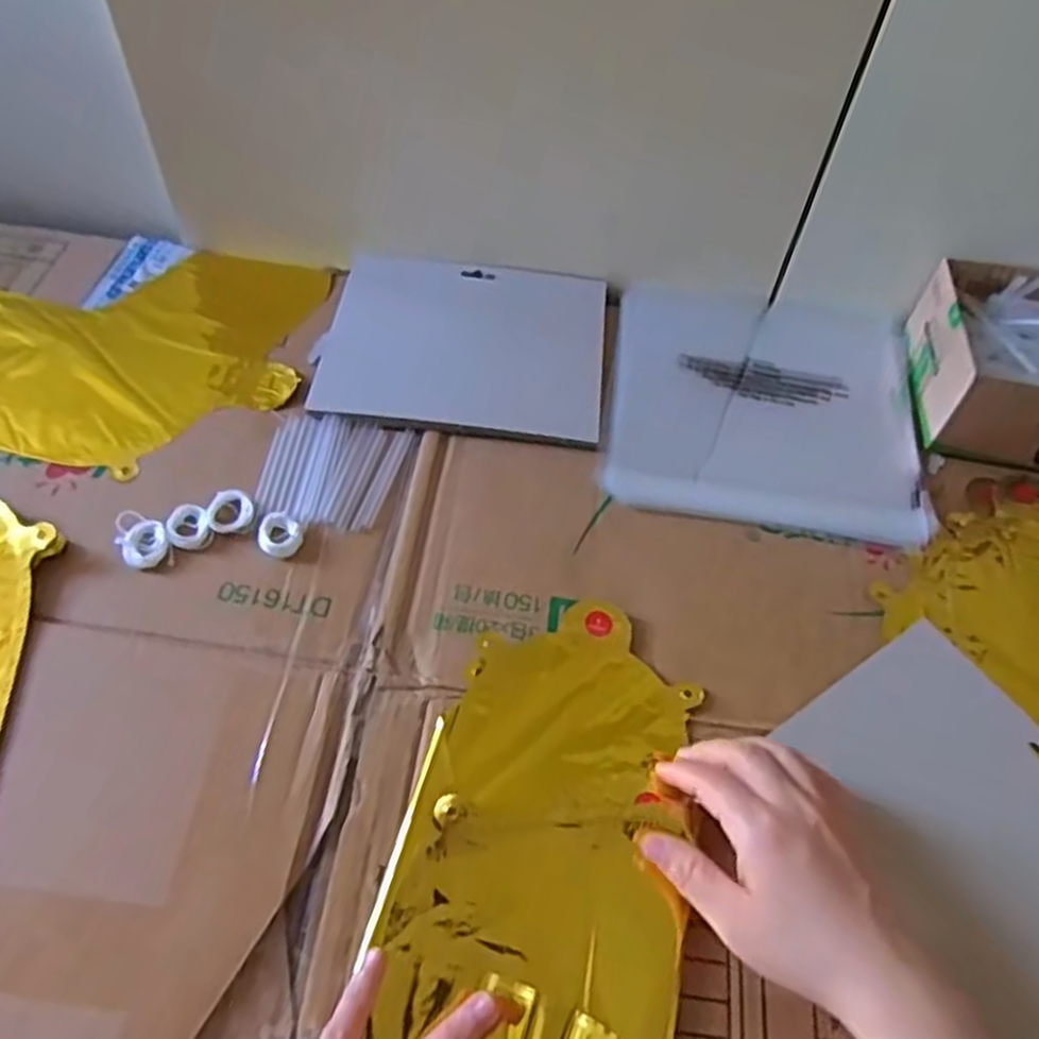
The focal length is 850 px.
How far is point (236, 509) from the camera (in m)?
0.497
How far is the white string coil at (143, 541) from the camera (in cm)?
48.6
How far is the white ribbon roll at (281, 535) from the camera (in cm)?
49.4
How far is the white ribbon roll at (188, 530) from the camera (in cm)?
49.3
